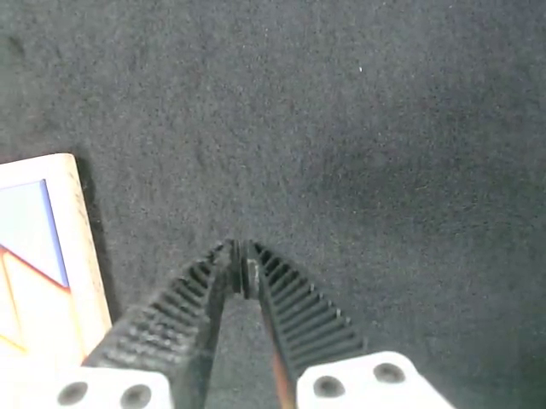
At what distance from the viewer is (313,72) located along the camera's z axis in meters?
0.17

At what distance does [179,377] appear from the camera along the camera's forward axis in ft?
0.26

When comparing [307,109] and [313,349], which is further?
[307,109]

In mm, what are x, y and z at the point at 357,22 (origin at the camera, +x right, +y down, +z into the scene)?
(37, -74, 163)

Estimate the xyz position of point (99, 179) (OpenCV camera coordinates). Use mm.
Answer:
(-75, -9, 173)

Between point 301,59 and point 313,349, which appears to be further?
point 301,59

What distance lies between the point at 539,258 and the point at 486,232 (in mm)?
25

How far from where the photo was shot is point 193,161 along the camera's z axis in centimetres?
17.0

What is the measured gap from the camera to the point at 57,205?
0.17 metres

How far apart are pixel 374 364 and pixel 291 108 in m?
0.11

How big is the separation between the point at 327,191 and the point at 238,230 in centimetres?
4.3

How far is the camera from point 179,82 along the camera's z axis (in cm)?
16.8

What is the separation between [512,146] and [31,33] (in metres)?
0.21

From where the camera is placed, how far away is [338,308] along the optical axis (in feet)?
0.32

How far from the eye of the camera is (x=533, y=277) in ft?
0.54

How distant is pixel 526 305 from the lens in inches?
6.52

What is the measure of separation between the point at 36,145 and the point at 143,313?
0.12 meters

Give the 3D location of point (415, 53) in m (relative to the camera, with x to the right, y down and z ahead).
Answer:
(0.061, -0.061, 0.162)

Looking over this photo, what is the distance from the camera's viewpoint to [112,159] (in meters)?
0.17

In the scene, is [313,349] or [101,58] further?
[101,58]

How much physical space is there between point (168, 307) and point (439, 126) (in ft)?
0.43
